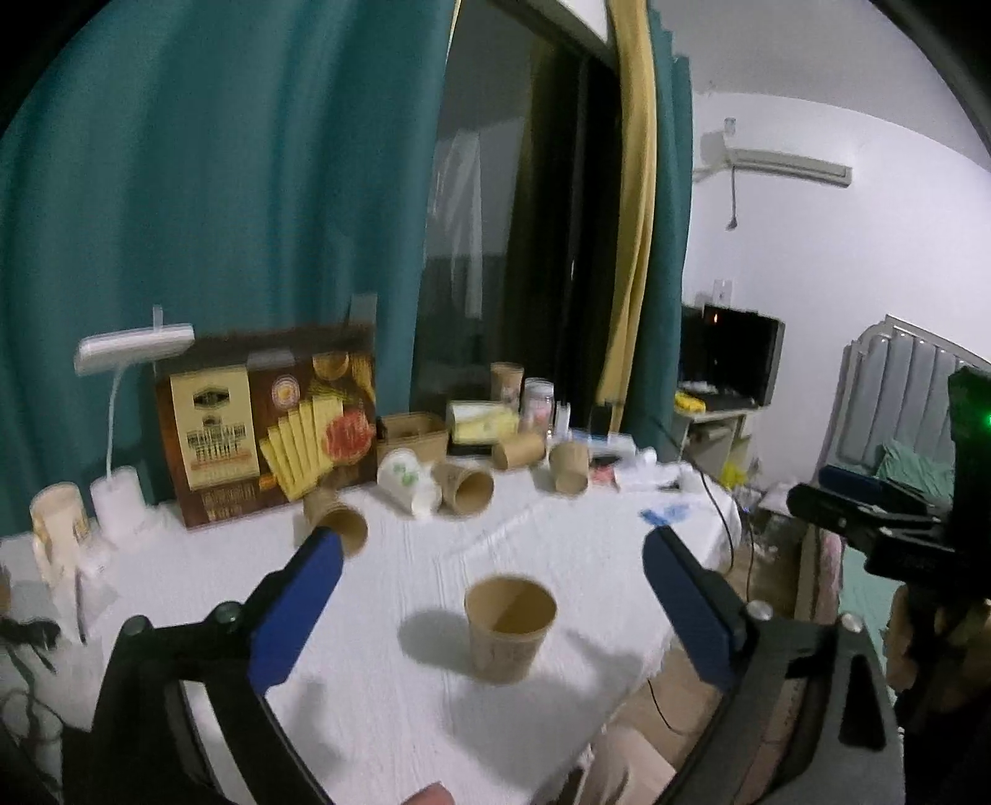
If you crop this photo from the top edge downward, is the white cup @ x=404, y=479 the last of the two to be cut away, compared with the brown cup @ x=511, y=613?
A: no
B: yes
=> A: no
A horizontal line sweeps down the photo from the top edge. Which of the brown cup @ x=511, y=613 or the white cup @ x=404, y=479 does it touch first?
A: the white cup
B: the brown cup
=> A: the white cup
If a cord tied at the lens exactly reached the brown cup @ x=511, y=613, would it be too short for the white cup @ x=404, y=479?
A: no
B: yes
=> B: yes
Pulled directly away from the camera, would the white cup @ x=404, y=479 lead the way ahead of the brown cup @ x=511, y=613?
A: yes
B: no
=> A: yes
